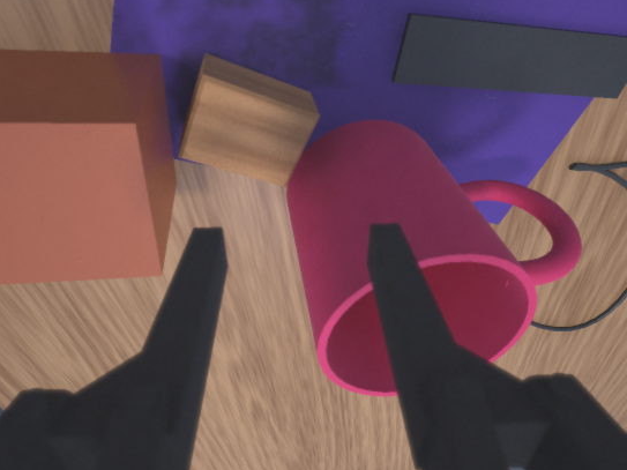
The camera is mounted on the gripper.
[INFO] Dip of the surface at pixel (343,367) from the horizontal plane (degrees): 90
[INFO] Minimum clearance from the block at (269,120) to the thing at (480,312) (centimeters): 0.8
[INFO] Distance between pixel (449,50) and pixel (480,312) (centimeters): 11.0
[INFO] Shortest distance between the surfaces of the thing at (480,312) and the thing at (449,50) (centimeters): 1.9
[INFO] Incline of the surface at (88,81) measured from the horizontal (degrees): 90
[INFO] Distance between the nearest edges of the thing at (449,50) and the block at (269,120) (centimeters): 3.6
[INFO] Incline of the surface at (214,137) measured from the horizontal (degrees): 0
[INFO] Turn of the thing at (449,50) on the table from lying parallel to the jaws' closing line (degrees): 8
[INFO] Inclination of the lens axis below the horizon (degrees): 48
